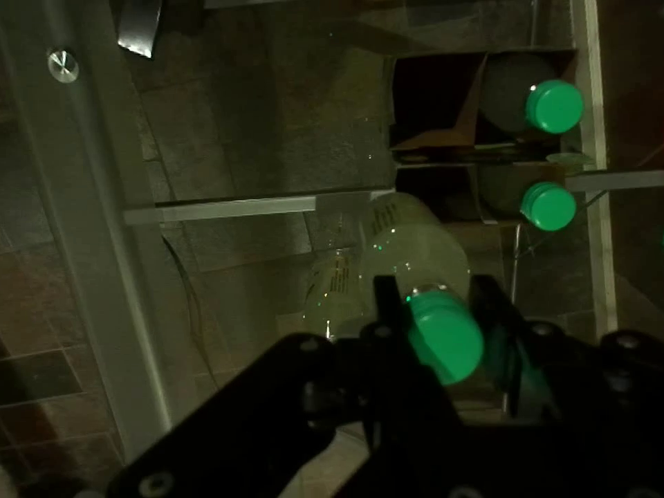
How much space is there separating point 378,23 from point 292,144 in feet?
1.061

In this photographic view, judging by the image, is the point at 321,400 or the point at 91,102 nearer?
the point at 321,400

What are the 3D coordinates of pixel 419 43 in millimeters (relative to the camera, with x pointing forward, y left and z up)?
(1095, -189, 443)

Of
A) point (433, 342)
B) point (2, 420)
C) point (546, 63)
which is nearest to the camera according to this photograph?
point (433, 342)

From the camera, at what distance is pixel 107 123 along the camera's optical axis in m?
0.459

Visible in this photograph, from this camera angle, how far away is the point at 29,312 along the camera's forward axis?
4.662ft

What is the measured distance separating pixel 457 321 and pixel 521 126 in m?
0.192

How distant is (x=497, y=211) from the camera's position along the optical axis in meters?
0.326

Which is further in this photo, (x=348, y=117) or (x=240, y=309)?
(x=240, y=309)

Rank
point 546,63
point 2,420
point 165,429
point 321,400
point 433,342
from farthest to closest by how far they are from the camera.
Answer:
point 2,420 → point 165,429 → point 546,63 → point 433,342 → point 321,400

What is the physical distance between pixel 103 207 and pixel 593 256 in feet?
3.775

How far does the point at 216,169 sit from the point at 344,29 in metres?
0.435

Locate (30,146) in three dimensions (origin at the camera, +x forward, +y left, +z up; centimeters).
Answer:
(45.4, 26.5, 9.0)

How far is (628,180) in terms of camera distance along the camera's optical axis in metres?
0.458

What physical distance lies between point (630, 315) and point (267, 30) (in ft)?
3.343

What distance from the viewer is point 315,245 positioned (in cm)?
128.8

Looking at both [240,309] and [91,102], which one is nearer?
[91,102]

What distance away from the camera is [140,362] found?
55.4 centimetres

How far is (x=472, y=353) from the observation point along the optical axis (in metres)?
0.145

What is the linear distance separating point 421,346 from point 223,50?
1108mm

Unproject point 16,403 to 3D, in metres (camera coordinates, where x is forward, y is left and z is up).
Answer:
(1.553, 0.950, -0.467)

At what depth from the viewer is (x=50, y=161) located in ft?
1.507

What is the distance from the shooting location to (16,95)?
0.437 metres
